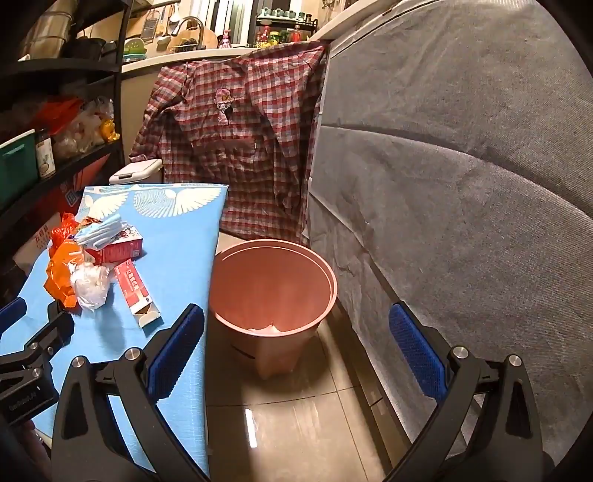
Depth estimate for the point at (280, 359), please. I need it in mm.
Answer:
395 mm or so.
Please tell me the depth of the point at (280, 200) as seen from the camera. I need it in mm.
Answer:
It's about 749 mm away.
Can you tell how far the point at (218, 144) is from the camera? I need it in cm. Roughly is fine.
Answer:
Roughly 79 cm.
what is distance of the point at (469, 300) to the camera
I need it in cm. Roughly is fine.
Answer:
Roughly 16 cm from the viewpoint.
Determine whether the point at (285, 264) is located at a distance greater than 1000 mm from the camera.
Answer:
No
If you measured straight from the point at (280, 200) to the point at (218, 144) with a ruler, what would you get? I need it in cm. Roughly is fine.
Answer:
I'd say 35 cm.
